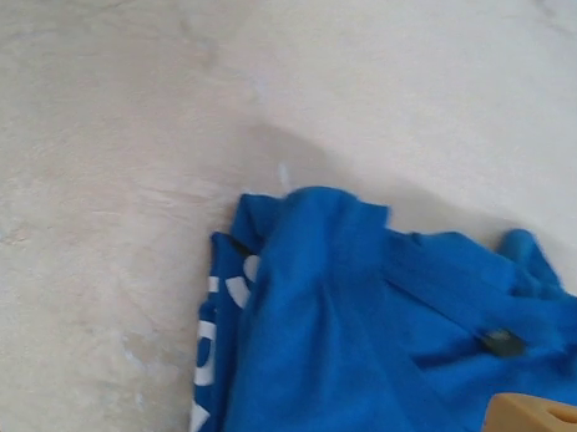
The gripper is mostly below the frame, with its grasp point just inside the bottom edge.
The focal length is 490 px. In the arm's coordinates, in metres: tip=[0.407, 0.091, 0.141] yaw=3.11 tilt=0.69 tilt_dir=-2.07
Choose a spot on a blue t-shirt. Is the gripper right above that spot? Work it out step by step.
Blue t-shirt: pixel (349, 374)
Going straight down, the gripper lands at: (131, 362)
Error right in the picture ≈ 0.076 m
Error up in the picture ≈ -0.003 m
Picture right, in the arm's axes = (cos(yaw), sin(yaw)) = (cos(3.11), sin(3.11)) = (-1.000, 0.032)
Picture up, in the arm's axes = (-sin(yaw), cos(yaw)) = (-0.032, -1.000)
Move = error right · picture right + error up · picture up = 0.076 · (-1.000, 0.032) + (-0.003) · (-0.032, -1.000) = (-0.076, 0.005) m
Target = tip + move = (0.407, 0.091) + (-0.076, 0.005) = (0.331, 0.096) m
Length of the move = √((-0.076)² + 0.005²) = 0.076 m
Lined up (within 0.02 m)? 0.076 ≥ 0.02, so no
